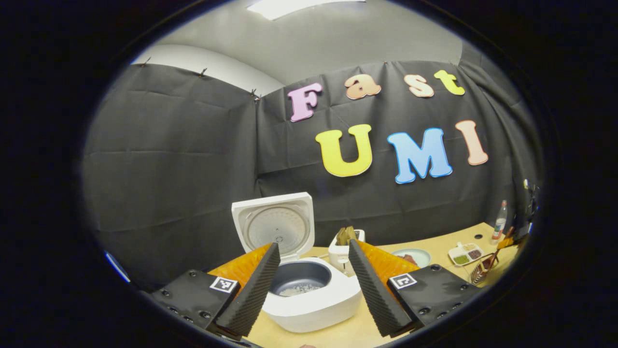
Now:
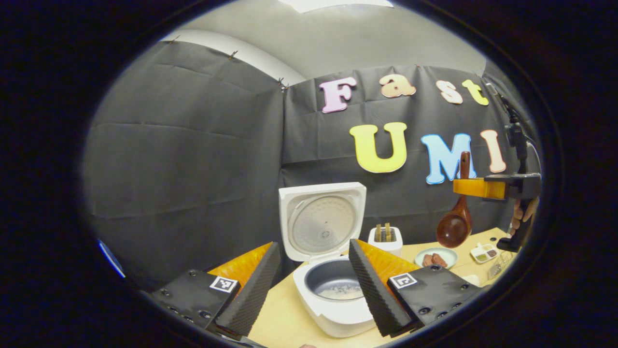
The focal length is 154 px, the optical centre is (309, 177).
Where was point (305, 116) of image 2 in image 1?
[276, 127]
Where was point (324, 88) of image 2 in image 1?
[292, 96]
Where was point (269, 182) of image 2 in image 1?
[245, 193]
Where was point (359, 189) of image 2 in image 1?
[304, 199]
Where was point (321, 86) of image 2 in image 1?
[289, 95]
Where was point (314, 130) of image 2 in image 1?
[283, 139]
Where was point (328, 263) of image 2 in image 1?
[286, 265]
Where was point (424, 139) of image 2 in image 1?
[390, 138]
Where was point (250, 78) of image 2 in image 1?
[222, 94]
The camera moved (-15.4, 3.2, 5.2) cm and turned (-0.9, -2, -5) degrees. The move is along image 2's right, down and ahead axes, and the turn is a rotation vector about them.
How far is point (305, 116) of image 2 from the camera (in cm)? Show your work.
Match in image 1: (276, 127)
Lens distortion: too large to triangulate
Depth ≈ 108.5 cm
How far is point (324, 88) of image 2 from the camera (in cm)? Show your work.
Match in image 1: (292, 96)
Lens distortion: too large to triangulate
Depth ≈ 103.9 cm
